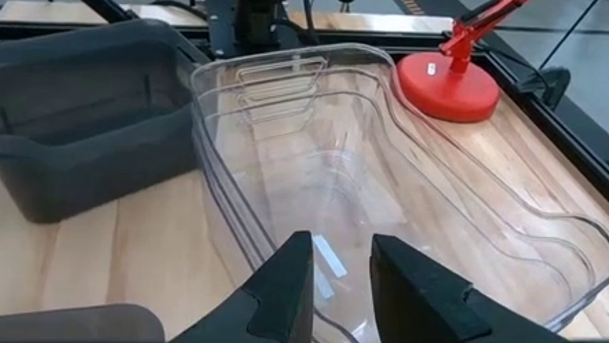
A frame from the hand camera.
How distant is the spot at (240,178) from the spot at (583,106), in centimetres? 241.4 cm
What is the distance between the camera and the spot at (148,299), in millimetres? 340 mm
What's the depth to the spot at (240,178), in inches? 17.5 in
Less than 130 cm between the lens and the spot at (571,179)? yes
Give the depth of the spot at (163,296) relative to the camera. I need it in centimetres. 34.3 cm
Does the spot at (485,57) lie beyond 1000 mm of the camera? no
